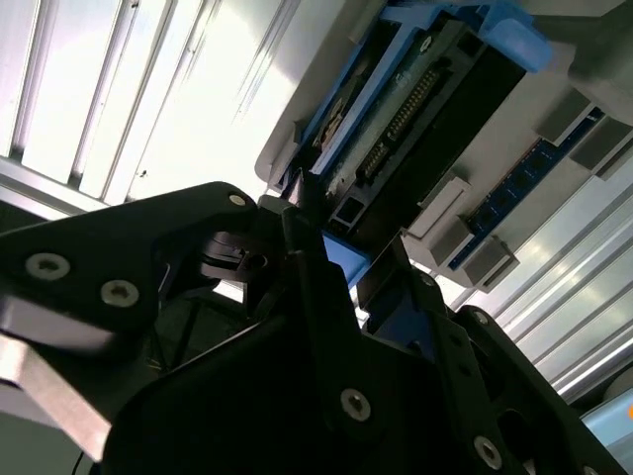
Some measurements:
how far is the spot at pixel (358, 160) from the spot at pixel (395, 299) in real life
Approx. 47 mm
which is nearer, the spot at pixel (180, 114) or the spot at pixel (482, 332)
The spot at pixel (482, 332)
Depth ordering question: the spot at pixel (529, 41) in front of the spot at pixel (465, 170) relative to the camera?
Yes
